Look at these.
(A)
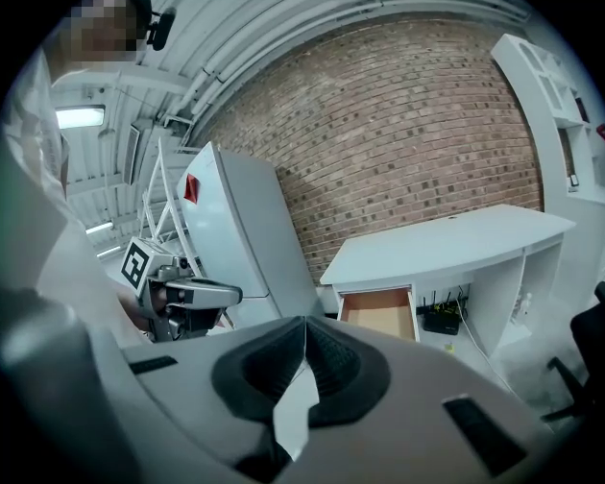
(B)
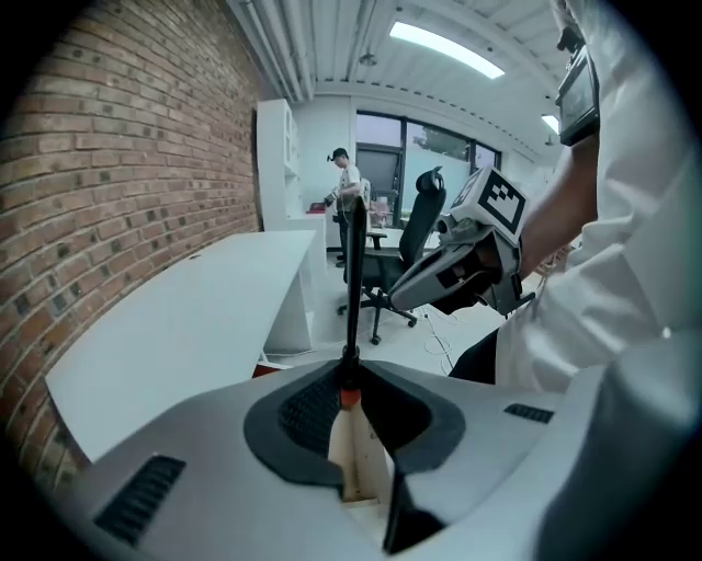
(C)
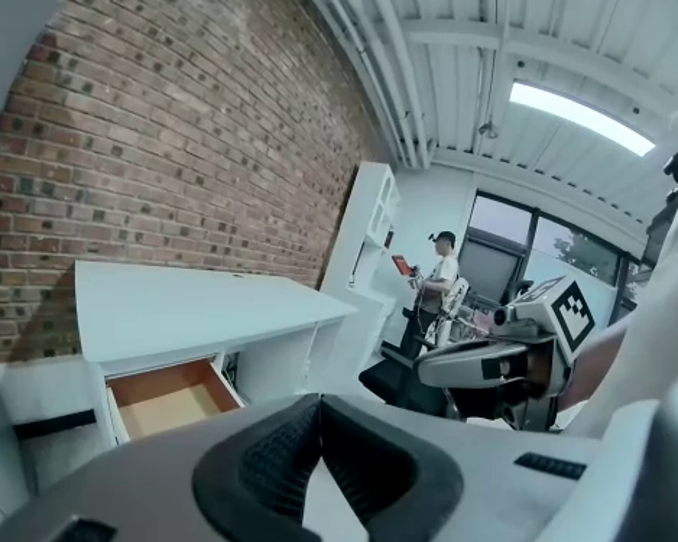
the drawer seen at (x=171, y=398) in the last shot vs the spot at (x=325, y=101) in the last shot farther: the spot at (x=325, y=101) in the last shot
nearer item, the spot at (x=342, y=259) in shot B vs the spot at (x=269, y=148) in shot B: the spot at (x=269, y=148) in shot B
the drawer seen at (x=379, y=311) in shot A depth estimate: 23 inches
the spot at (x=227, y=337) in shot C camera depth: 18 inches
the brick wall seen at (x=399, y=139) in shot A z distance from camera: 29 inches
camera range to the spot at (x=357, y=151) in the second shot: 106 inches
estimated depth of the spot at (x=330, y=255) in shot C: 86 inches
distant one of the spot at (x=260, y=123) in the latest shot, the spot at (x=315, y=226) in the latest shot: the spot at (x=315, y=226) in the latest shot
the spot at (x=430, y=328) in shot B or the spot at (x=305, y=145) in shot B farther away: the spot at (x=305, y=145) in shot B
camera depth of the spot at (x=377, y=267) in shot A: 20 inches
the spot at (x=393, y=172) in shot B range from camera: 118 inches
